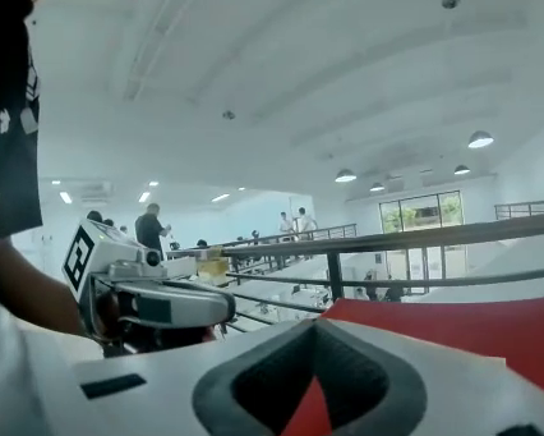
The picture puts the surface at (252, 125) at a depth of 4.5 m.
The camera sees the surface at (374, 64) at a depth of 2.5 m.
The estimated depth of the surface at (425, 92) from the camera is 2.8 m.
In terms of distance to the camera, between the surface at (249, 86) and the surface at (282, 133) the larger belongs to the surface at (282, 133).
